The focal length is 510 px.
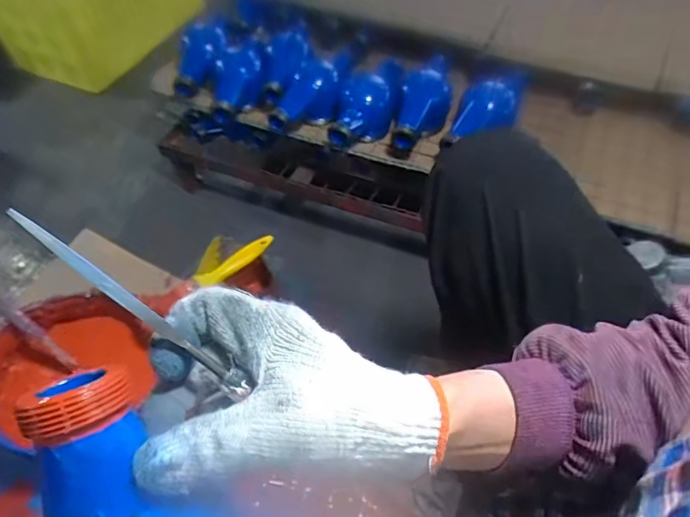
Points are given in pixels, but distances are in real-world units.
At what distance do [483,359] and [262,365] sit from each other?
0.262 meters

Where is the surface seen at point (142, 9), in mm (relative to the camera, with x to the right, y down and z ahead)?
(-437, -537, 1110)

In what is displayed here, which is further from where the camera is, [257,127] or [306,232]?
[306,232]

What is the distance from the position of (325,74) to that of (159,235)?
19.12 inches

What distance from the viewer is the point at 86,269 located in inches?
8.70

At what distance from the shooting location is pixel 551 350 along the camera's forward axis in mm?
296

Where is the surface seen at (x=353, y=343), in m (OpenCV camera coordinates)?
(0.014, 0.137, 0.834)

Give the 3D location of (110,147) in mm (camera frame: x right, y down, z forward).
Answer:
(-485, -230, 1069)

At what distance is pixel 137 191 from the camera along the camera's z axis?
3.499ft

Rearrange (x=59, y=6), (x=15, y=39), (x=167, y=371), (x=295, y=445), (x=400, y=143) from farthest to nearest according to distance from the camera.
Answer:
(x=15, y=39), (x=59, y=6), (x=400, y=143), (x=167, y=371), (x=295, y=445)

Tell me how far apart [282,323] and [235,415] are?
4.7 centimetres

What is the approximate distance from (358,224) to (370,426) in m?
0.794

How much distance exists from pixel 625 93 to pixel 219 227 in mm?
765

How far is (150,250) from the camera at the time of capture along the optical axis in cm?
106.1

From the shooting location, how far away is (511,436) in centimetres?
26.5

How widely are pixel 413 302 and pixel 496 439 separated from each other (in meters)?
0.626

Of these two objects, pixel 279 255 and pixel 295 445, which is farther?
pixel 279 255

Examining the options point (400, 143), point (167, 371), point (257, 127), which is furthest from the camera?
point (257, 127)

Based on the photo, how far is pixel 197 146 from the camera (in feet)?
3.267

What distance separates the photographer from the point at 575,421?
27.7 centimetres

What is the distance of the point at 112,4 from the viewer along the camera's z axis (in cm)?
110.8

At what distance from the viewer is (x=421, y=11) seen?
2.700 ft

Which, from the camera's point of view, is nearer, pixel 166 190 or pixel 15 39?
pixel 166 190
